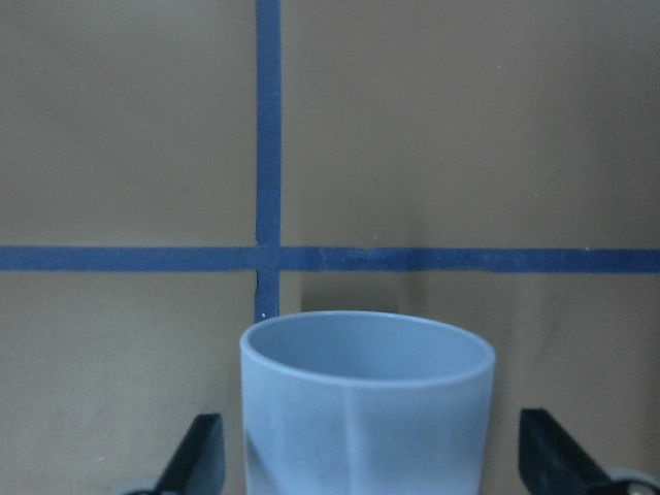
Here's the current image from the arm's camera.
<question>Tell me the end-effector-frame translation to the cup. In mm, please.</question>
<answer>It's 3 millimetres left, 24 millimetres up and 39 millimetres back.</answer>
